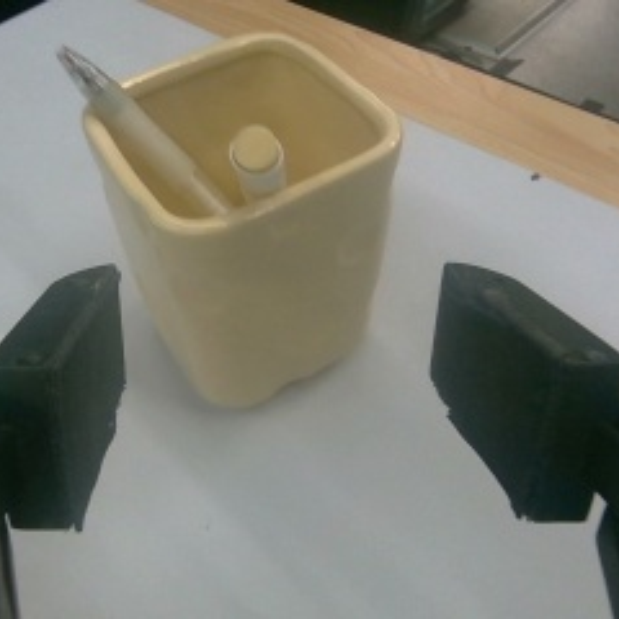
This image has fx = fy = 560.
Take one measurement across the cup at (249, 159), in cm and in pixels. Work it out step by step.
Real size ~ 12.5 cm
Edge pixels: (201, 49), (336, 359)
Apparent size = sqrt((336 - 201)**2 + (359 - 49)**2) = 338 px
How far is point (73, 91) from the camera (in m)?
0.383
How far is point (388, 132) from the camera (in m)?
0.160
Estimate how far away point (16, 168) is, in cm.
33.7
